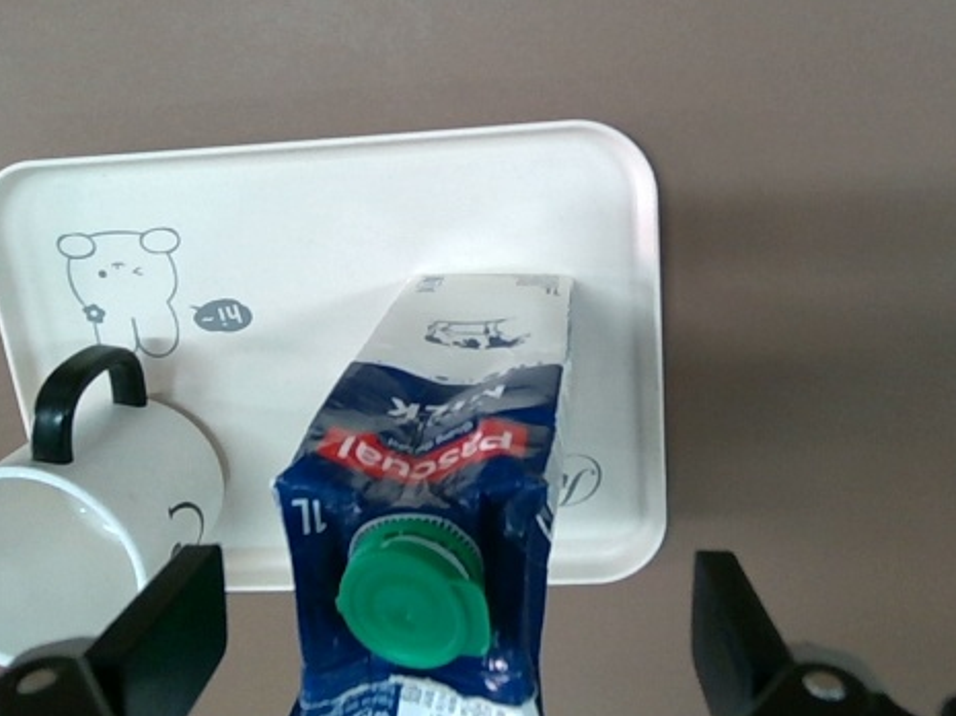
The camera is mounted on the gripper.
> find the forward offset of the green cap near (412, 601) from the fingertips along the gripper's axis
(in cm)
0.6
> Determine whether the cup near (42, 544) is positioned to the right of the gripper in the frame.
no
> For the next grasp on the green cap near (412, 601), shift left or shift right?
left
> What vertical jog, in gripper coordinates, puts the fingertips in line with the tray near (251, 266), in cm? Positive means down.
-4.3
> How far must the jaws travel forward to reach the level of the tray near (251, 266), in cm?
21.1
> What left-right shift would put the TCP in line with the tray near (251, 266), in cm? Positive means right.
-11.1
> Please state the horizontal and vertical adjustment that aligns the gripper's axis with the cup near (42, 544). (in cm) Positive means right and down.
-20.9, 8.6
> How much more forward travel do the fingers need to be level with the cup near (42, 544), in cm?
19.6
